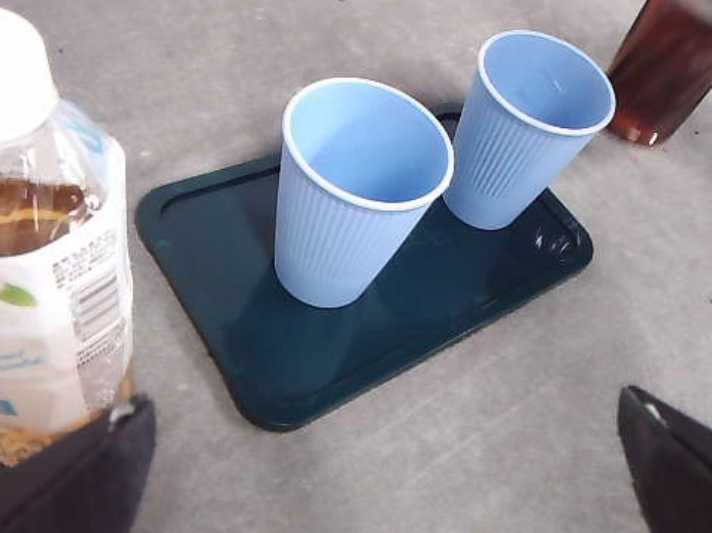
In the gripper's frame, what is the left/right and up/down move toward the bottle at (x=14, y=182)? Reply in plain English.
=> Translate 96mm to the left and 26mm up.
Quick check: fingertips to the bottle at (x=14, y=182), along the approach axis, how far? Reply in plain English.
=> Looks like 62mm.
